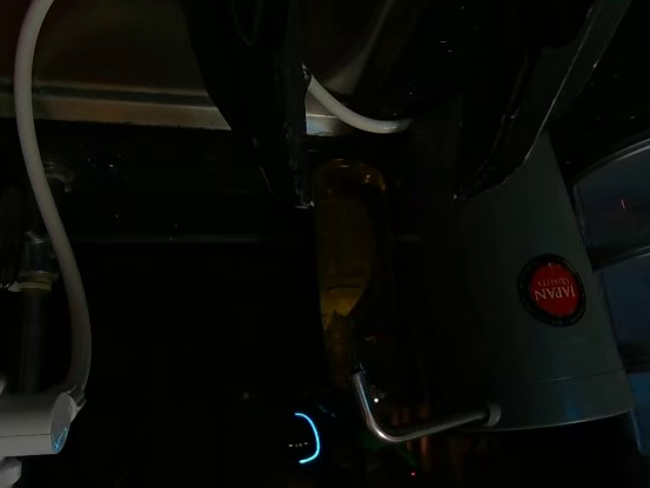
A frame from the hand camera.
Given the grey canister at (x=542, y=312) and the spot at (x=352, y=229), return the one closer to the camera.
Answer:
The grey canister at (x=542, y=312) is closer to the camera.
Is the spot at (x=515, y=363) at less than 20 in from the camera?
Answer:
Yes
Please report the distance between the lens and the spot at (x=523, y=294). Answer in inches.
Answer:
The spot at (x=523, y=294) sits about 11.5 in away.
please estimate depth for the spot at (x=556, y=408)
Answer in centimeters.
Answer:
Somewhere near 27.5 cm.
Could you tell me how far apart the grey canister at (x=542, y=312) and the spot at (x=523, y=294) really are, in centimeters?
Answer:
Just about 1.6 cm.
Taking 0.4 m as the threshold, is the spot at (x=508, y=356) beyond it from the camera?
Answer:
No
